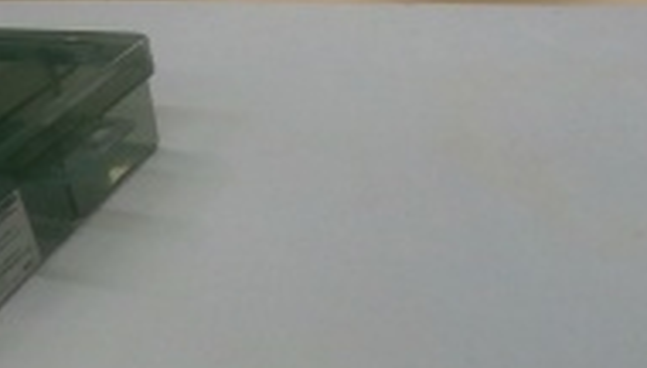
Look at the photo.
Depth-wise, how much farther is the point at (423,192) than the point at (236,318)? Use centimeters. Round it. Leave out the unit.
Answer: 5
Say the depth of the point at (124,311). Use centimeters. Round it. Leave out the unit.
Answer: 22
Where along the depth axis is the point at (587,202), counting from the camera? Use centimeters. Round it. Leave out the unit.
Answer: 25
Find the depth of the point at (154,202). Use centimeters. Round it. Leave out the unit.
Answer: 28
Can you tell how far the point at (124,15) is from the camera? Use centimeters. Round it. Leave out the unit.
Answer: 47
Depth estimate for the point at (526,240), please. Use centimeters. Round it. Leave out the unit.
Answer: 24
